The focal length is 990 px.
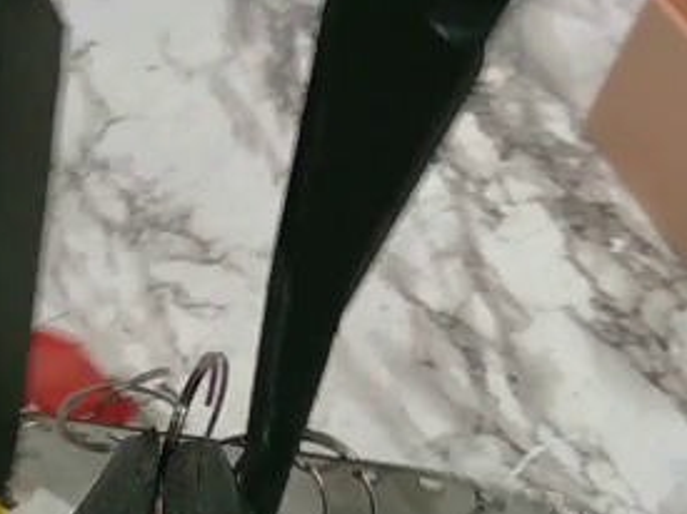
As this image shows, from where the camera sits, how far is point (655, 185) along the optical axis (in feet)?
1.558

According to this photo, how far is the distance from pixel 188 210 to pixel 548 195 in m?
0.170

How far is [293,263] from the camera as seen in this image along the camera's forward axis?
4.13 inches

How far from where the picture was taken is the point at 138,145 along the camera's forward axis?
471 millimetres

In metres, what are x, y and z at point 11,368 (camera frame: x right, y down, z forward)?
(-0.046, 0.015, 0.132)

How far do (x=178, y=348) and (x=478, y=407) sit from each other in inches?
5.09

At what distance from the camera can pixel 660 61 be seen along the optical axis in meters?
0.446

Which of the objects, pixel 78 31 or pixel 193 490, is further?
pixel 78 31

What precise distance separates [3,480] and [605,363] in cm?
34.7

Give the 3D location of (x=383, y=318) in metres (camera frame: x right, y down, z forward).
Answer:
(0.017, 0.027, 0.438)

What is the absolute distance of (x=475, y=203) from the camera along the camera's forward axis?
18.78 inches

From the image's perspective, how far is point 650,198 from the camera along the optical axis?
48.2 centimetres

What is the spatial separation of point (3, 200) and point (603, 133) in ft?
1.355

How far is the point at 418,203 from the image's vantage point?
473 millimetres

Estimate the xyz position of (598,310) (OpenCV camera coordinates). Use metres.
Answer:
(0.112, 0.025, 0.454)

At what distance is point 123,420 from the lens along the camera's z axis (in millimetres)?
395

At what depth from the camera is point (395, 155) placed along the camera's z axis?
0.097 m

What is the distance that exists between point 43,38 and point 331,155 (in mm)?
59

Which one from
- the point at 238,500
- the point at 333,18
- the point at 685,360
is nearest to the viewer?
the point at 333,18

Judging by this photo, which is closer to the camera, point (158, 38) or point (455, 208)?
point (455, 208)

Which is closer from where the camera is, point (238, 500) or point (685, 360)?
point (238, 500)

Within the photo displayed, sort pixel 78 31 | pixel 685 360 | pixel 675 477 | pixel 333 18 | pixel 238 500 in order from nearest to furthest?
1. pixel 333 18
2. pixel 238 500
3. pixel 675 477
4. pixel 685 360
5. pixel 78 31

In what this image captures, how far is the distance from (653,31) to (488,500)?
210 mm
